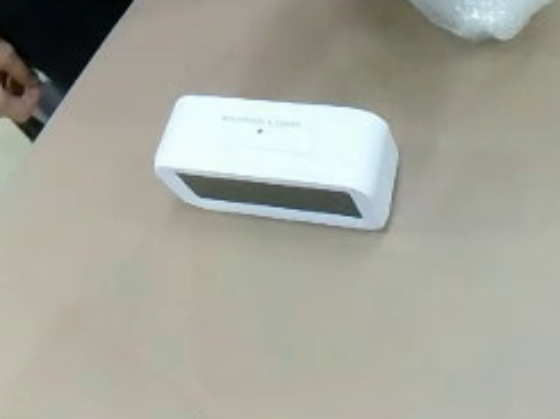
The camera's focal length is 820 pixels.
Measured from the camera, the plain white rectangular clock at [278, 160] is 44.9 cm away.
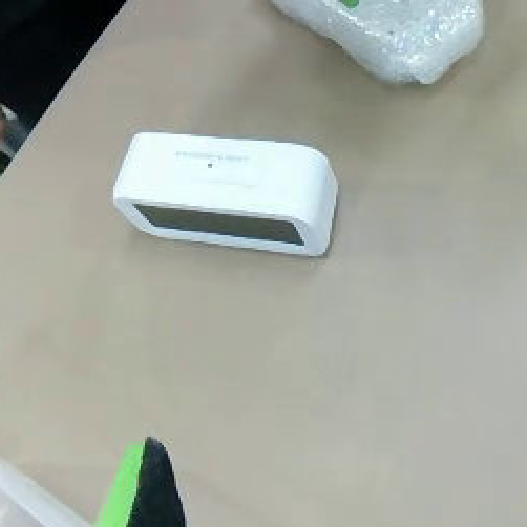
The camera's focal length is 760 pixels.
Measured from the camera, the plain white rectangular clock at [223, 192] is 45.0 cm away.
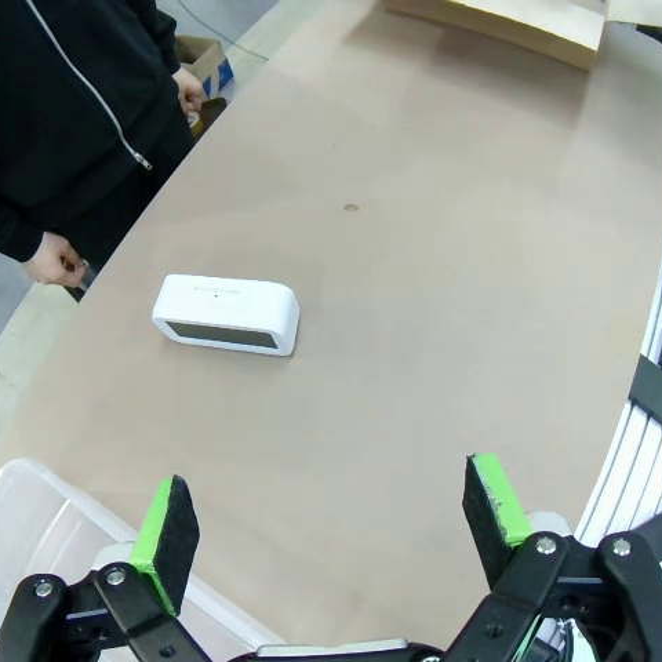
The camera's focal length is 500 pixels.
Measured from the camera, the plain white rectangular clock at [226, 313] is 45.0 cm away.
